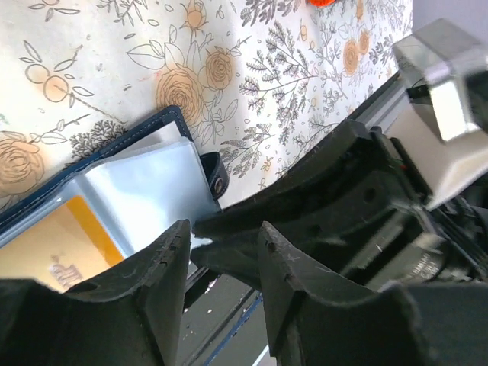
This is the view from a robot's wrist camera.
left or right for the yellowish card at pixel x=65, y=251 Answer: Left
